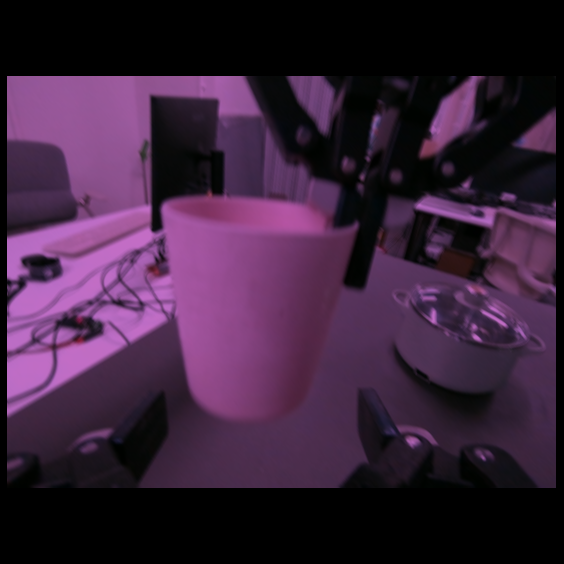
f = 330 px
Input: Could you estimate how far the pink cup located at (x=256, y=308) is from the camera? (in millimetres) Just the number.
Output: 115
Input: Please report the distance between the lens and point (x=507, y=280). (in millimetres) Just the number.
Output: 1793
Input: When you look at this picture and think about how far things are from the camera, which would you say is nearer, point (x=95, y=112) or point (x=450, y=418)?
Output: point (x=450, y=418)
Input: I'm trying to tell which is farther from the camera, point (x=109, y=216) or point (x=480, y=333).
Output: point (x=109, y=216)
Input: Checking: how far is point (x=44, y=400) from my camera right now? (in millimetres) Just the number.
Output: 548
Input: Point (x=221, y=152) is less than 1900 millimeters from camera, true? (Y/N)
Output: Y
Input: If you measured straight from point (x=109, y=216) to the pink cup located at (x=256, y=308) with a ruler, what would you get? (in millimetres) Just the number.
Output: 1373
